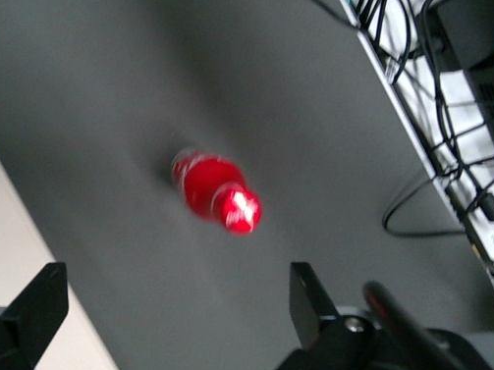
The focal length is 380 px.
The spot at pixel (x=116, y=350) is 0.0 in above the floor.
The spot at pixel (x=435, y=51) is 0.6 in above the floor.
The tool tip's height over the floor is 9.2 in.
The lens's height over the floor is 15.2 in.
